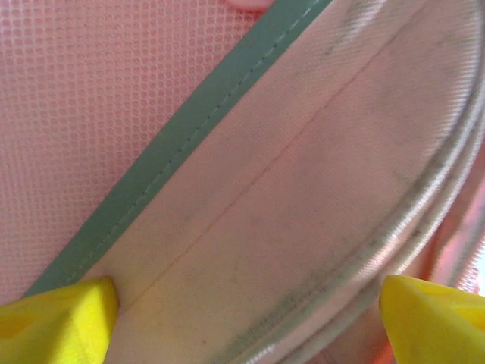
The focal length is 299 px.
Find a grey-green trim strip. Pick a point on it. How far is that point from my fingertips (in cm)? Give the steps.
Where the fingertips would meet: at (247, 292), depth ≈ 9.4 cm
Grey-green trim strip: at (188, 145), depth ≈ 9.0 cm
Forward = object depth − fingertip depth = 9.0 − 9.4 = -0.4 cm
Right of the fingertips ≈ -1.8 cm
Down from the fingertips ≈ -4.6 cm
Straight-line distance = √(forward² + right² + down²) = √((-0.4)² + (-1.8)² + (-4.6)²) = 5.0 cm
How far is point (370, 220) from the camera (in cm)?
8.8
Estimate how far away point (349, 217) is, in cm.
8.9
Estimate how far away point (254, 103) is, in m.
0.088
